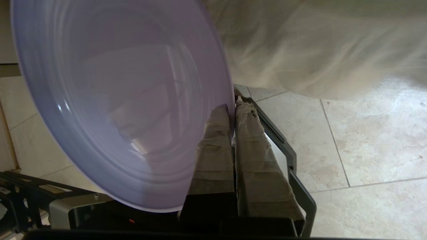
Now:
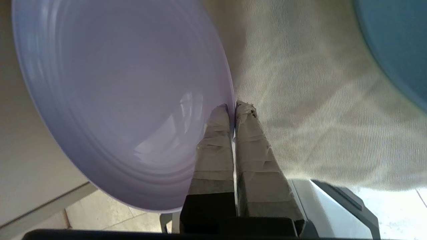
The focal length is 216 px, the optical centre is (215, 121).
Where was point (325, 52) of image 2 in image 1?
out of view
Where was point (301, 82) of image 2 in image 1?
out of view
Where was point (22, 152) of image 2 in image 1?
out of view
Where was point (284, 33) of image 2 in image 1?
out of view
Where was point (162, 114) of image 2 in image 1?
out of view
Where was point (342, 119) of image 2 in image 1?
out of view
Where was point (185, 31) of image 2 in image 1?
out of view
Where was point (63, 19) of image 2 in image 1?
out of view
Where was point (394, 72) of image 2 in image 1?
out of view
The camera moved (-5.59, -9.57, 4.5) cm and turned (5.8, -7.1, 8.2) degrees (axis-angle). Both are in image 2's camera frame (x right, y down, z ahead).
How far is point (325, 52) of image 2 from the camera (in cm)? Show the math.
Match in image 1: out of view, so can't triangulate
Depth ≈ 11.5 cm
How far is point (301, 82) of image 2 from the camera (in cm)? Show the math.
Match in image 1: out of view, so can't triangulate
Depth ≈ 12.8 cm
